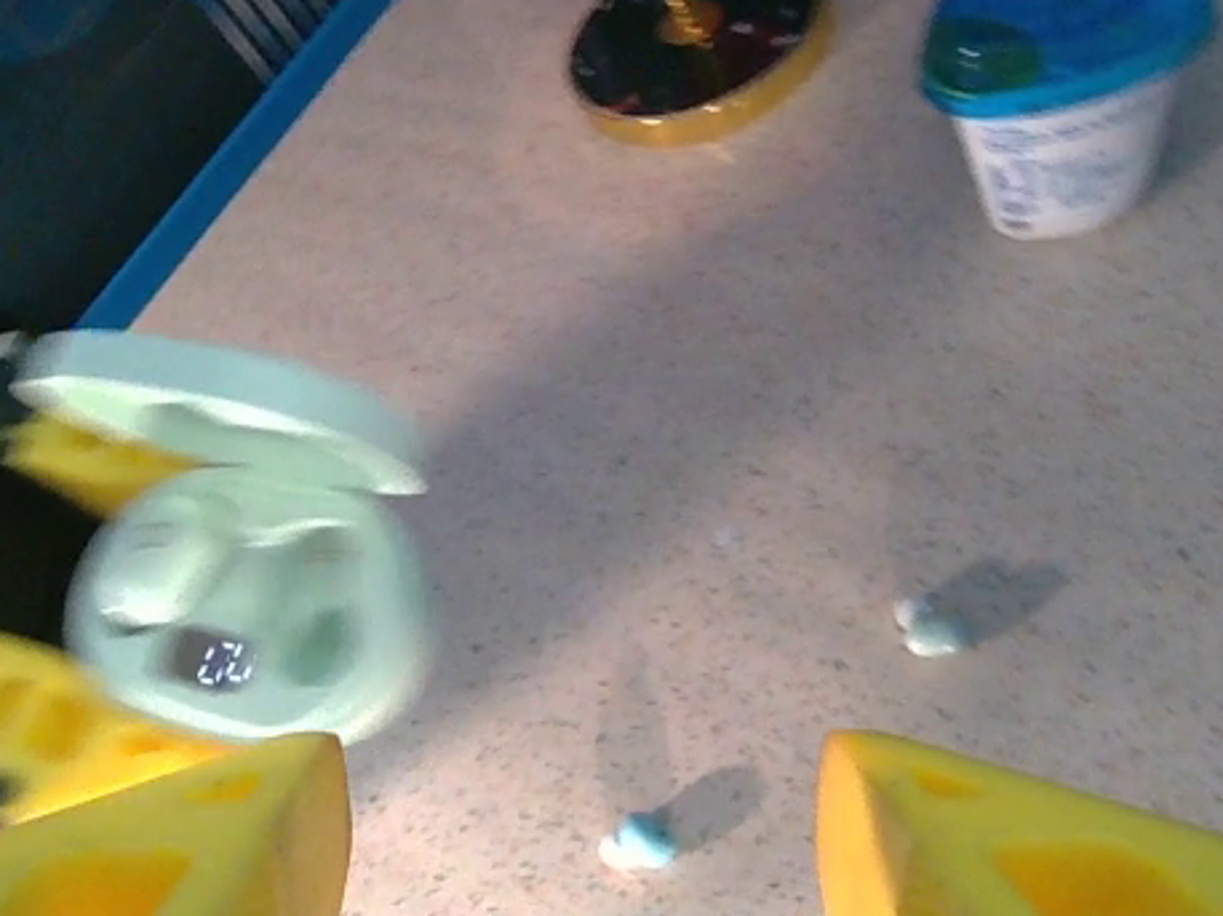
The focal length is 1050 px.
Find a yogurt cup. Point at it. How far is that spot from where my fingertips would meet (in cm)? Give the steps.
Where the fingertips would meet: at (580, 786), depth ≈ 9.3 cm
Yogurt cup: at (1074, 14), depth ≈ 37.5 cm
Ahead = object depth - fingertip depth = 37.5 - 9.3 = 28.2 cm
Right of the fingertips ≈ 18.3 cm
Down from the fingertips ≈ -17.3 cm
Total distance = √(ahead² + right² + down²) = √(28.2² + 18.3² + (-17.3)²) = 37.8 cm
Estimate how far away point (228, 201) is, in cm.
73.9
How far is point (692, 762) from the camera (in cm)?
39.0
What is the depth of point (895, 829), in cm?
7.2
